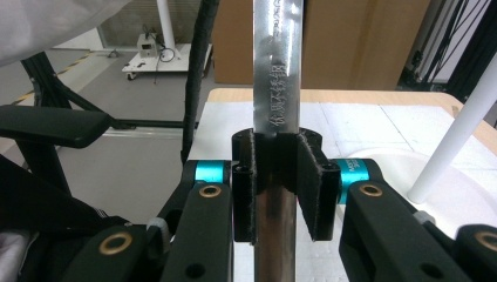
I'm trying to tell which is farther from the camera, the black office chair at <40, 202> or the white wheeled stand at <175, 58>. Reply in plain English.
Comparing how far the black office chair at <40, 202> and the white wheeled stand at <175, 58> are from the camera, the farther is the white wheeled stand.
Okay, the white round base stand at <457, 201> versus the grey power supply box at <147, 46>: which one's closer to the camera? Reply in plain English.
Between the white round base stand at <457, 201> and the grey power supply box at <147, 46>, the one more in the foreground is the white round base stand.
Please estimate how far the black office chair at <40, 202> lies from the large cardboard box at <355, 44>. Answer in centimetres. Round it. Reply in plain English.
The distance from the black office chair at <40, 202> to the large cardboard box at <355, 44> is 206 cm.
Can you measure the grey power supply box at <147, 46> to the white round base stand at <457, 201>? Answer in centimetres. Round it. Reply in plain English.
The estimated distance from the white round base stand at <457, 201> to the grey power supply box at <147, 46> is 258 cm.
